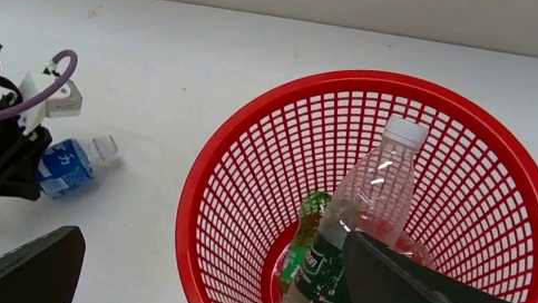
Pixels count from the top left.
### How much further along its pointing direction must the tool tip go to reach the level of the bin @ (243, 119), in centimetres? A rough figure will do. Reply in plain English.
To be level with the bin @ (243, 119), the gripper must still advance 19 centimetres.

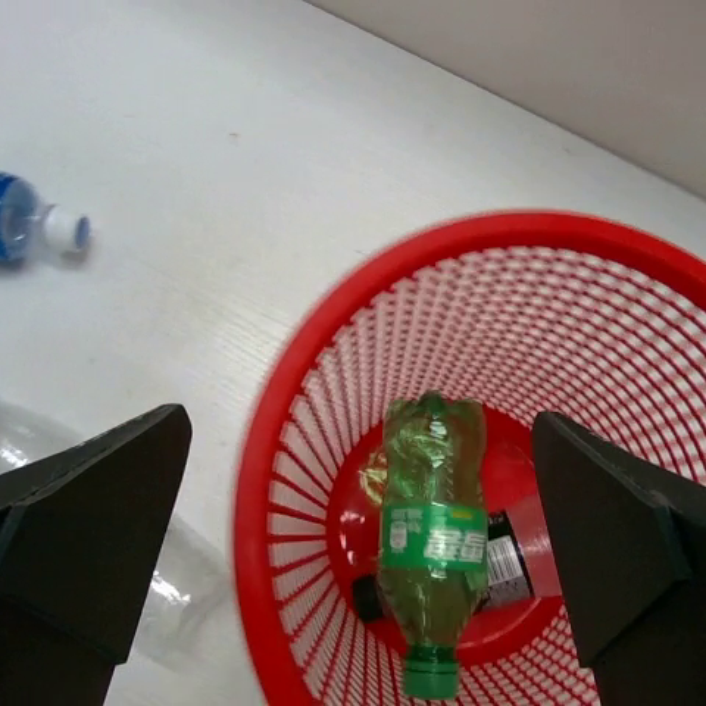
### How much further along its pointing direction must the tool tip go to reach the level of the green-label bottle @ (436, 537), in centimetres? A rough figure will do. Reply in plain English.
To be level with the green-label bottle @ (436, 537), the gripper must still advance 3 centimetres.

